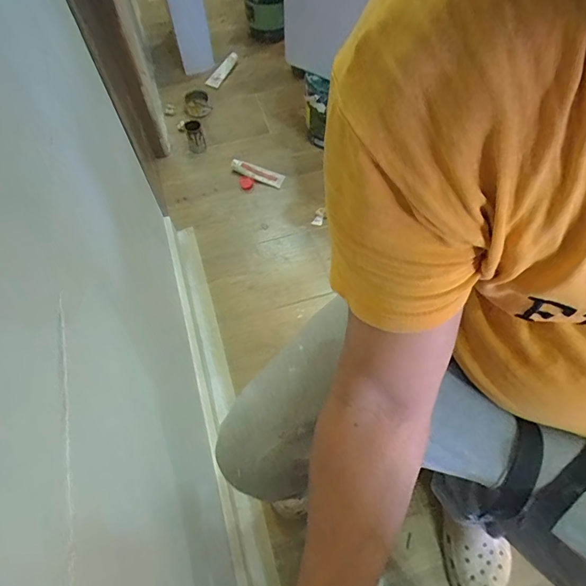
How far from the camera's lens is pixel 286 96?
4.720 ft

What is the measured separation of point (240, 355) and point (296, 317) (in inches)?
6.56

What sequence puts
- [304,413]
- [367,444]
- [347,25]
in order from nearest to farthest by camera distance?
[367,444]
[304,413]
[347,25]

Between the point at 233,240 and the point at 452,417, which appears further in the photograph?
the point at 233,240

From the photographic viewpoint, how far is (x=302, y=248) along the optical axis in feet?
3.71

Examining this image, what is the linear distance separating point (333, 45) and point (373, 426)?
1.24 metres

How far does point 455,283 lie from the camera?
246 mm

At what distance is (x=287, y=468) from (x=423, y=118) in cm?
34.6

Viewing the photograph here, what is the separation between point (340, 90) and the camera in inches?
8.04

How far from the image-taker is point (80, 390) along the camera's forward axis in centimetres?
66.6

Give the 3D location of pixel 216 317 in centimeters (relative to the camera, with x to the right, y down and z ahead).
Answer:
(-18.8, 6.0, 100.6)

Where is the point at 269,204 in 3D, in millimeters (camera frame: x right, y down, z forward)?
(-69, -256, 1193)

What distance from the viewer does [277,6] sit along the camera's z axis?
1407mm

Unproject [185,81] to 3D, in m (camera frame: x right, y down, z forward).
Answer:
(-0.367, -0.718, 1.395)

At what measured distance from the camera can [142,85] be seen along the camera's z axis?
1.09m

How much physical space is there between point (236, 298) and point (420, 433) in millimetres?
741

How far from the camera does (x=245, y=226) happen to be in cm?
115.4

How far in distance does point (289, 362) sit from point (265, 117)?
3.719 feet

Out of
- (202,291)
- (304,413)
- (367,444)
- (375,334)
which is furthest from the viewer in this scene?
(202,291)

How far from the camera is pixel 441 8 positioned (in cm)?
16.4

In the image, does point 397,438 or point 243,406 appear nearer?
point 397,438

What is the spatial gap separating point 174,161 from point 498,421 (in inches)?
44.85

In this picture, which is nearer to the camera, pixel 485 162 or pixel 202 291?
pixel 485 162
